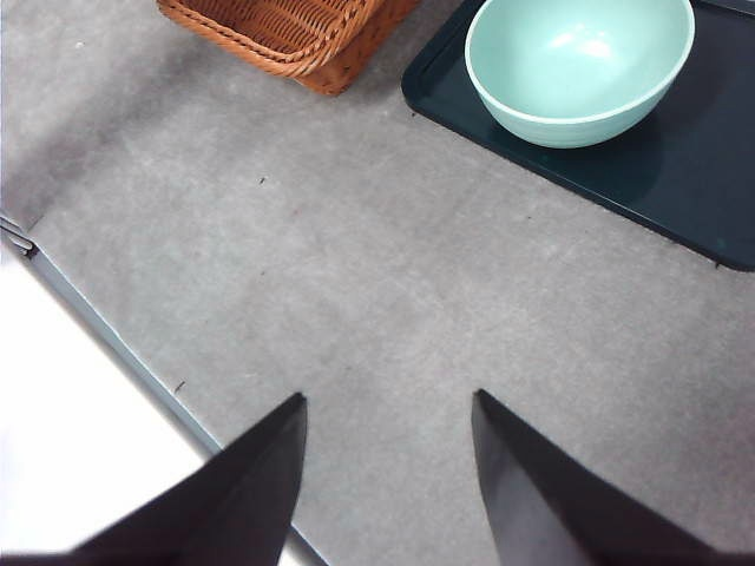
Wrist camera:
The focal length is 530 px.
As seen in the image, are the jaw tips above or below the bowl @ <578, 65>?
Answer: The jaw tips appear below the bowl @ <578, 65> in the image.
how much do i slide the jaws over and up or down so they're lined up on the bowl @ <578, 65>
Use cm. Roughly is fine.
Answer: The planar move that aligns the end effector with the bowl @ <578, 65> is 13 cm to the right and 8 cm up.
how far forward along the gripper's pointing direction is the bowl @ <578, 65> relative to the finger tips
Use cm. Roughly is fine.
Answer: The gripper's remaining advance to be level with the bowl @ <578, 65> is 27 cm.
